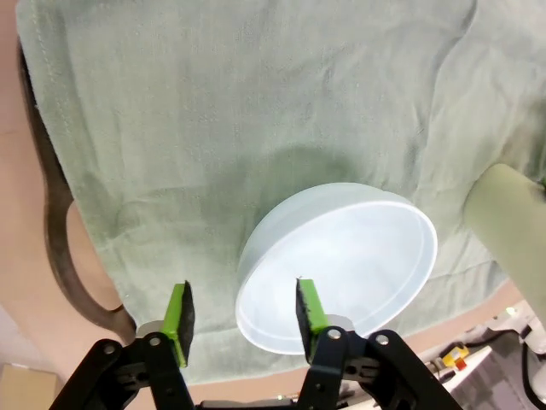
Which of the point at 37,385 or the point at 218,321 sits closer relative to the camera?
the point at 218,321

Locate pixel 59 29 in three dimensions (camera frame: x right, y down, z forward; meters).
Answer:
(-0.086, -0.072, 0.088)

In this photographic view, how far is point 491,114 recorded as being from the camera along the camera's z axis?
0.573 ft

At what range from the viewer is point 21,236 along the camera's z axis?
5.91 inches

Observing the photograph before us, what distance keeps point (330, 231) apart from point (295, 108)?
70 mm

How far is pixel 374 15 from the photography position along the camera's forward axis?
126 mm

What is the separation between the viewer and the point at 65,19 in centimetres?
8.6

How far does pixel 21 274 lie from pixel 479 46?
1.125 ft

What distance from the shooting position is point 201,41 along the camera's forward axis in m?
0.120

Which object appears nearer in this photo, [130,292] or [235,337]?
[130,292]

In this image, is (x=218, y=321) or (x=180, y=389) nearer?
(x=180, y=389)

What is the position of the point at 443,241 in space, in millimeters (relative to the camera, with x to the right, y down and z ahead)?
(148, 27, 239)

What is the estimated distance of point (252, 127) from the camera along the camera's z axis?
0.149m

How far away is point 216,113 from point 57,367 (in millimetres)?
304

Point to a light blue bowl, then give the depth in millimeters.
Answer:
[337,257], 184 millimeters

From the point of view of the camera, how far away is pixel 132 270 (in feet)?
0.580

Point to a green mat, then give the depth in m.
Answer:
(257, 95), 0.140 m

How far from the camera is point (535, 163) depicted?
0.218 meters

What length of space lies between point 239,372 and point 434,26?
0.965 ft
